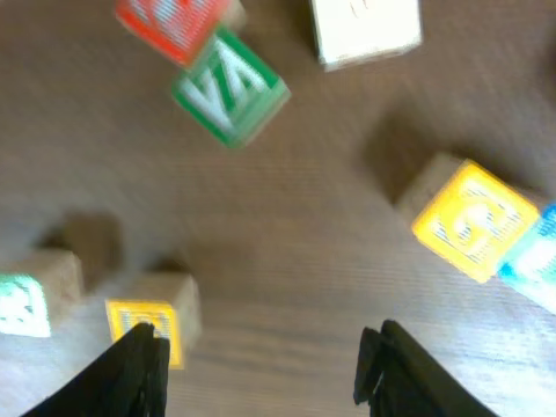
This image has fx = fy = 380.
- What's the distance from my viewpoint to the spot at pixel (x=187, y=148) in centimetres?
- 16.7 cm from the camera.
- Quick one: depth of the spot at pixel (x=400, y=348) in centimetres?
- Somewhere near 7.9 cm.
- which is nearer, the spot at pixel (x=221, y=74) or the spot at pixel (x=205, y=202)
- The spot at pixel (x=221, y=74) is nearer the lens.
